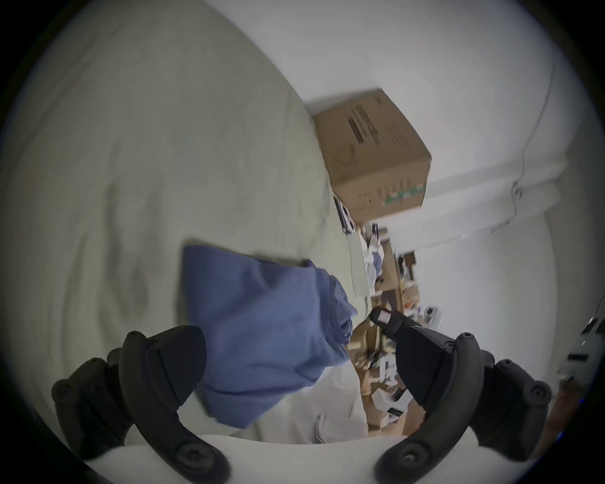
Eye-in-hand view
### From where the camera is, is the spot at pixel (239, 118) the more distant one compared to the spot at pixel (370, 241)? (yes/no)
no

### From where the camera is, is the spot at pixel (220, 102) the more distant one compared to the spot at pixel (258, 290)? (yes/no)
yes

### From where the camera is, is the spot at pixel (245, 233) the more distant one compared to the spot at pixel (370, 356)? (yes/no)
no

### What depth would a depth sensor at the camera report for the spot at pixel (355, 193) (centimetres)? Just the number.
85.9

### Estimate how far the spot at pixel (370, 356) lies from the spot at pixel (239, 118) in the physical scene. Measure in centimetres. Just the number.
146.8

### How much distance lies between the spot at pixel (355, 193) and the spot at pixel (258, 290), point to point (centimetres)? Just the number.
80.4

